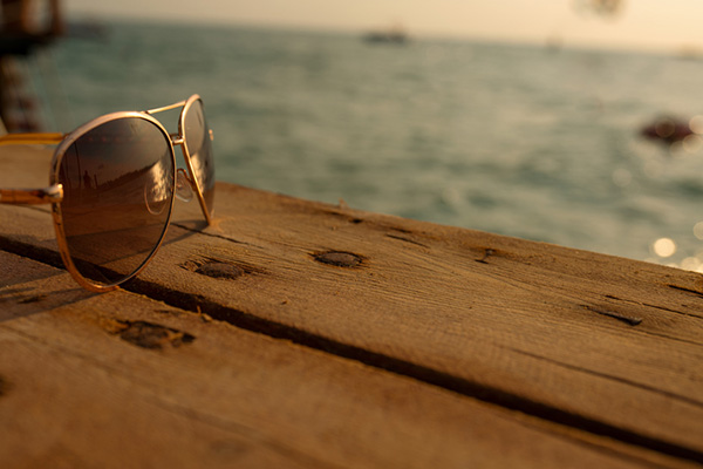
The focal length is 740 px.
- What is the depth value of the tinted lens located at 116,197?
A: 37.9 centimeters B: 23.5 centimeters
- B: 23.5 centimeters
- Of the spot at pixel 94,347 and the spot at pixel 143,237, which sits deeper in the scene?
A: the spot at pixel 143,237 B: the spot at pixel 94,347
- A: the spot at pixel 143,237
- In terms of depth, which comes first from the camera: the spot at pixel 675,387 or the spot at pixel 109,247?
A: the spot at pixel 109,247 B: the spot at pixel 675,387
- B: the spot at pixel 675,387
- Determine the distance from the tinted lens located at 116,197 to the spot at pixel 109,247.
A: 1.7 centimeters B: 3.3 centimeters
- A: 1.7 centimeters
